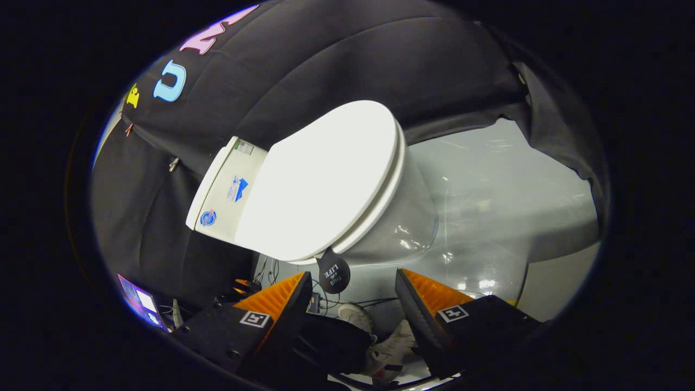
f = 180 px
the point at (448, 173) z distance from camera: 55.4 cm
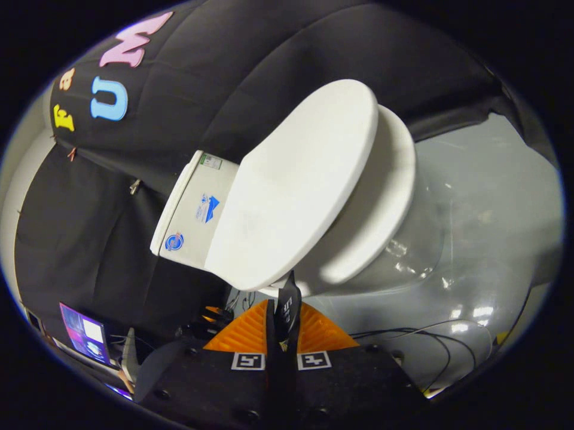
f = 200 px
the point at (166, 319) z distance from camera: 92.2 cm
